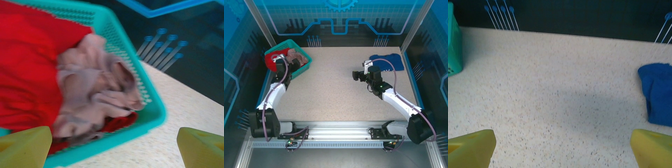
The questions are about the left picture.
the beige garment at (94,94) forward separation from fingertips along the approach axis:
13.7 cm.
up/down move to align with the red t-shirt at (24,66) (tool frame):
0.9 cm up.
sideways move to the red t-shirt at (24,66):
12.4 cm left.
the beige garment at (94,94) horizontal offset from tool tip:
3.4 cm left.
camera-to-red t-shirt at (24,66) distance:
18.7 cm.
